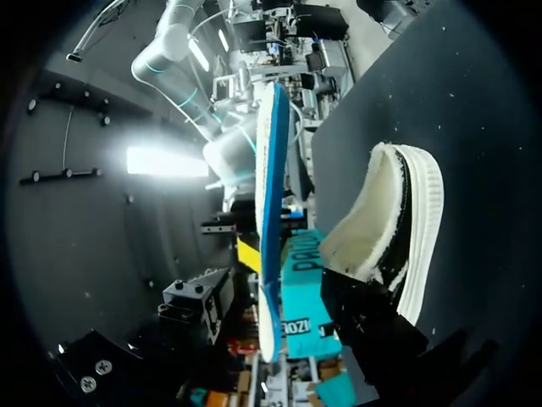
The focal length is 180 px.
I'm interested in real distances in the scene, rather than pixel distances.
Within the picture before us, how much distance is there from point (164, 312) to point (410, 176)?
183 mm

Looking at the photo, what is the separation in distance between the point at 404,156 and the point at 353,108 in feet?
0.67

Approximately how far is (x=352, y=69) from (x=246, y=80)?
112.5cm

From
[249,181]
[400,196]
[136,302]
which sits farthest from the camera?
[136,302]

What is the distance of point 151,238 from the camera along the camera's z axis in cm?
258.7

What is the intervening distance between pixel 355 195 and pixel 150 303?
11.814 feet

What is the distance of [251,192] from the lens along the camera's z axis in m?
0.31

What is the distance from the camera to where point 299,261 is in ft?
1.47

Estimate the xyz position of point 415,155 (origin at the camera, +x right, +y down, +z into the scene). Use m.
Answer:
(0.122, -0.046, 0.116)

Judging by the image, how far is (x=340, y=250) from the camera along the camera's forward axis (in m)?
0.17

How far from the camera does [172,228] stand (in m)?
3.21

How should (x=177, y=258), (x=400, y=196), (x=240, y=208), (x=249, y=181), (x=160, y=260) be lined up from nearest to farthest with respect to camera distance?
(x=400, y=196), (x=240, y=208), (x=249, y=181), (x=160, y=260), (x=177, y=258)

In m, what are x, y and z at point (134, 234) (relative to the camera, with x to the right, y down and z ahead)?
(-2.267, 0.419, 2.176)

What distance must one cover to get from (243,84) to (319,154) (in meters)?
1.52

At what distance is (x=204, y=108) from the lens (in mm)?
547

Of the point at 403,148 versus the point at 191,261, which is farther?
the point at 191,261

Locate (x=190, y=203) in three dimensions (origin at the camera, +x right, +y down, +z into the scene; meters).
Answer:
(-1.998, -0.120, 3.876)

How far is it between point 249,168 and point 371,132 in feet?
0.81

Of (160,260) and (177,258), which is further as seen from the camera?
(177,258)

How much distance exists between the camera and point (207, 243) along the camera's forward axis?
4614 mm

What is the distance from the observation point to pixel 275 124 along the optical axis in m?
0.09

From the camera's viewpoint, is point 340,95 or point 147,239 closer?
point 340,95

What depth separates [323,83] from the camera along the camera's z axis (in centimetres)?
179.5
